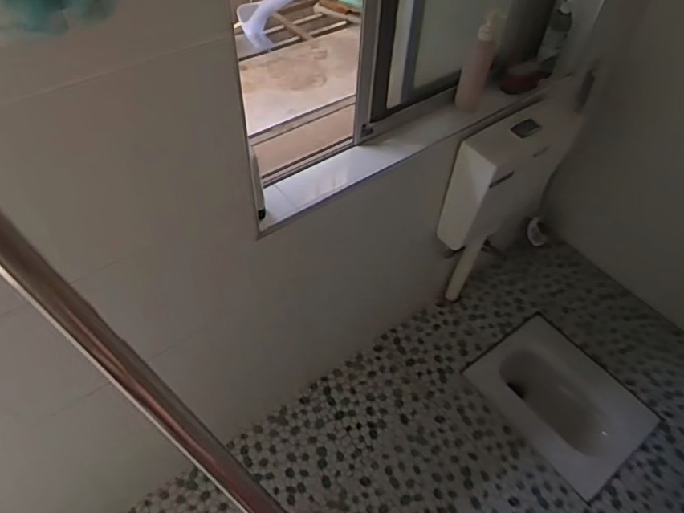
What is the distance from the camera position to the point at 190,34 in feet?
2.20

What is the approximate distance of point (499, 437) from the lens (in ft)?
5.31

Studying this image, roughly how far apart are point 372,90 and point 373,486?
1102 millimetres

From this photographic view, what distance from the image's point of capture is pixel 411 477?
1522 mm

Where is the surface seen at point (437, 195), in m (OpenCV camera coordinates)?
(0.268, -0.172, 1.443)

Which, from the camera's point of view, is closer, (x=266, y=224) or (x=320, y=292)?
(x=266, y=224)

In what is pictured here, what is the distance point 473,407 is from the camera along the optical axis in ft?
5.50

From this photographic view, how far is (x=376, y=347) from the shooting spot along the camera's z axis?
5.840 ft

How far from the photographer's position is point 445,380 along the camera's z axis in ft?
5.67

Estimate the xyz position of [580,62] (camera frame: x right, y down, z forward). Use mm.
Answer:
(670, -547, 1429)

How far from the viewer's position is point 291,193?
1.10 m

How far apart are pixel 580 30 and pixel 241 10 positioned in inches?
37.02

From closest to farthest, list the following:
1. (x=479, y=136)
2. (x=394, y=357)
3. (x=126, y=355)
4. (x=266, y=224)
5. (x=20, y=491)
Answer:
1. (x=126, y=355)
2. (x=266, y=224)
3. (x=479, y=136)
4. (x=20, y=491)
5. (x=394, y=357)

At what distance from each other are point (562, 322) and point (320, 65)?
127.0cm

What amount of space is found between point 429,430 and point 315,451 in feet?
1.18

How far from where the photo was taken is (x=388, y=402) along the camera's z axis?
1.67m

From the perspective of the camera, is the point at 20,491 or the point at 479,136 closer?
the point at 479,136

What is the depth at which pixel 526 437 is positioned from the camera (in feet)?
5.36

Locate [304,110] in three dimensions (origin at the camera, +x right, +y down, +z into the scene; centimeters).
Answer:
(-9.7, -38.0, 133.5)

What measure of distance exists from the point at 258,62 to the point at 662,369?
1.71 m

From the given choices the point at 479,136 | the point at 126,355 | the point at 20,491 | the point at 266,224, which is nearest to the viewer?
the point at 126,355

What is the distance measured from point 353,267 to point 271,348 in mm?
393

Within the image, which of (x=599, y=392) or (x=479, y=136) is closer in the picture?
(x=479, y=136)
